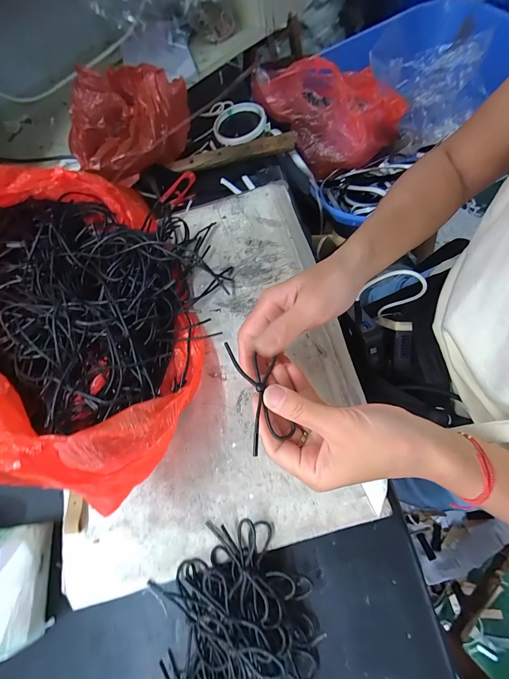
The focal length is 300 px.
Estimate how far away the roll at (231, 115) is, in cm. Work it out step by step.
Opposite edges: (213, 124), (266, 124)
True size ≈ 8.6 cm
Size in the image = 266 - 213 = 53 px
Distance from the camera = focal length × true size / size in the image = 300 × 8.6 / 53 = 48.7 cm
